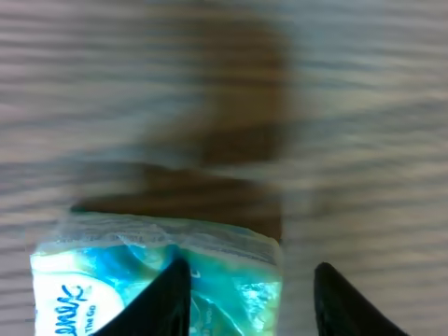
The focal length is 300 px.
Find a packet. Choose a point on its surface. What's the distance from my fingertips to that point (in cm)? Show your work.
Where the fingertips would meet: pixel (260, 278), depth ≈ 9.5 cm
Packet: pixel (107, 251), depth ≈ 8.8 cm
Ahead = object depth − fingertip depth = 8.8 − 9.5 = -0.7 cm
Right of the fingertips ≈ -4.5 cm
Down from the fingertips ≈ -1.0 cm
Distance = √(ahead² + right² + down²) = √((-0.7)² + (-4.5)² + (-1.0)²) = 4.7 cm
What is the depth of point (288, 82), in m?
0.093
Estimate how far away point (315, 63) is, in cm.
9.2
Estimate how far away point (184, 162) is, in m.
0.099
